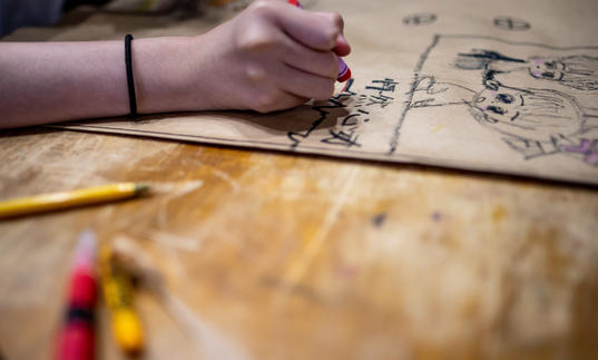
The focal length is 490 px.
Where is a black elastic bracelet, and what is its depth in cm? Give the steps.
Pixel: (130, 77)
Opposite edges: (127, 33), (133, 118)
Size in pixels = sqrt((133 - 127)^2 + (118 - 33)^2) = 85 px
Actual size: about 5.2 cm
Distance = focal length * actual size / size in pixels = 490 * 5.2 / 85 = 30.0 cm
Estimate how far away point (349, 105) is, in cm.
30.9
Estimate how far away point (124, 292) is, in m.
0.204
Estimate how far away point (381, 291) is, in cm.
20.4
